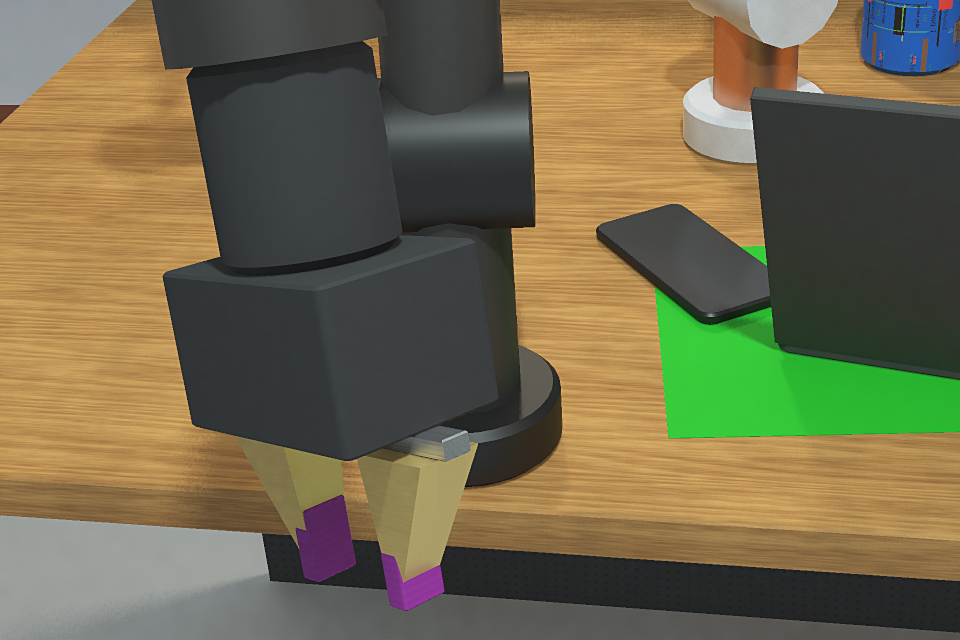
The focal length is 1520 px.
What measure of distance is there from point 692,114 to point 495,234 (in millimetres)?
417

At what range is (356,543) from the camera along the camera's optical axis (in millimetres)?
2021

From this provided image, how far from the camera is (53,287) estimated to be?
103.4cm

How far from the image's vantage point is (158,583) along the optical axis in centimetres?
209.6

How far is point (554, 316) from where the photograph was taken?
3.143 ft

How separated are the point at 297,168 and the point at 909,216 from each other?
18.33 inches

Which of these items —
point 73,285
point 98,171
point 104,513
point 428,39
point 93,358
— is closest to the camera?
point 428,39

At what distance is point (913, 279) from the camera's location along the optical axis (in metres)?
0.811

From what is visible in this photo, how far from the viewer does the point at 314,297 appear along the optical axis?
377 mm

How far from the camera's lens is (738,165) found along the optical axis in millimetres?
1128

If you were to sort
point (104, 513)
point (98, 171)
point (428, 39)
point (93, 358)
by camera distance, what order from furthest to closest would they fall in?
point (98, 171) → point (93, 358) → point (104, 513) → point (428, 39)

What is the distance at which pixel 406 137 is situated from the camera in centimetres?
72.6

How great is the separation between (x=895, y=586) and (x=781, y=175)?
1.240 meters

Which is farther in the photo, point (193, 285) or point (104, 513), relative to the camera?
point (104, 513)

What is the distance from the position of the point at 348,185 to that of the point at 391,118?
338 millimetres

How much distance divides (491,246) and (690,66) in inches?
23.28

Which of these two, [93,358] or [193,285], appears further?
[93,358]

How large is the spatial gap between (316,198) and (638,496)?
1.443 feet

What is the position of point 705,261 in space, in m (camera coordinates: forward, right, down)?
(0.988, 0.147, -0.038)

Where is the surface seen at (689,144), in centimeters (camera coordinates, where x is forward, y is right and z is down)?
(115.3, 15.9, -13.3)

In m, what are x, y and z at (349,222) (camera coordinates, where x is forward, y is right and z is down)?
(0.397, -0.034, -0.026)

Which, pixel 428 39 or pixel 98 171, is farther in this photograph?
pixel 98 171

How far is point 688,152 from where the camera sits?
1.153 meters
